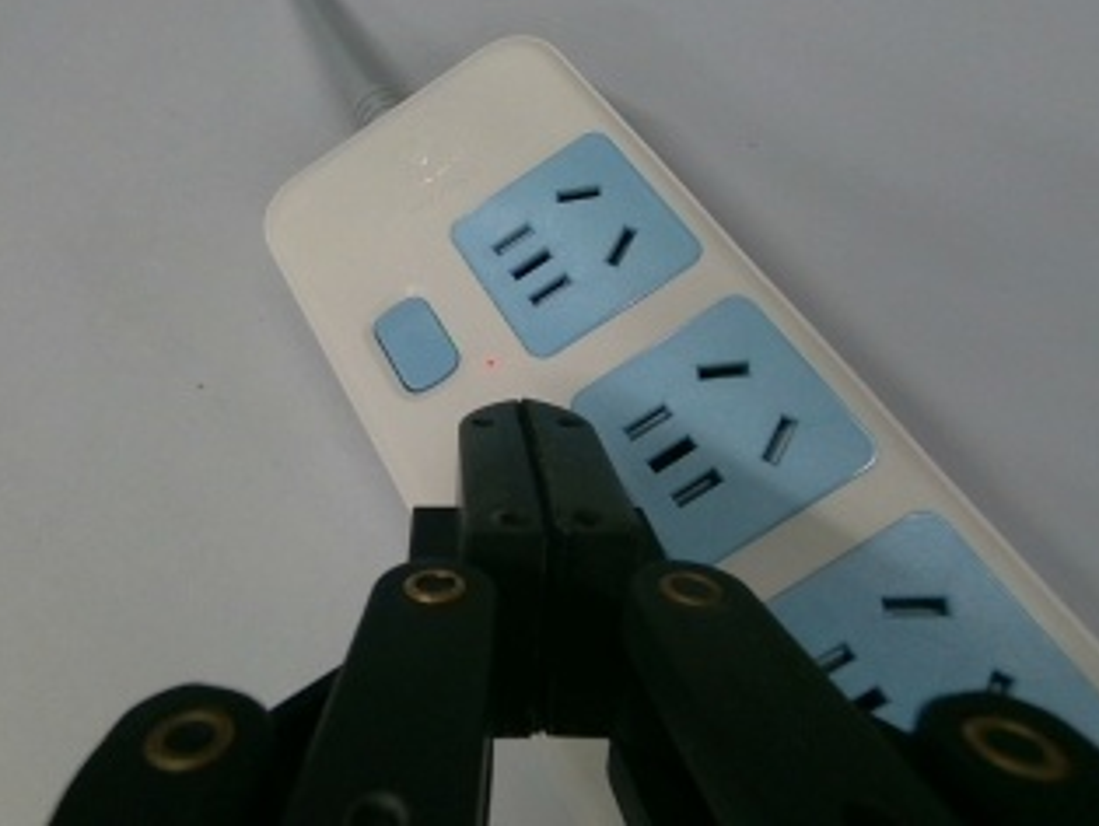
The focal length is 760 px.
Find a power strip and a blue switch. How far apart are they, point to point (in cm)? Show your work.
Power strip: pixel (509, 264), depth ≈ 13.6 cm
Blue switch: pixel (411, 334), depth ≈ 13.8 cm
Gap across the image ≈ 2.1 cm
Depth gap = 13.8 - 13.6 = 0.2 cm
Straight-line distance = √(gap across the image² + depth gap²) = √(2.1² + 0.2²) = 2.1 cm
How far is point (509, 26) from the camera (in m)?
0.190
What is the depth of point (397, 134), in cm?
15.3
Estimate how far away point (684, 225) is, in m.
0.128
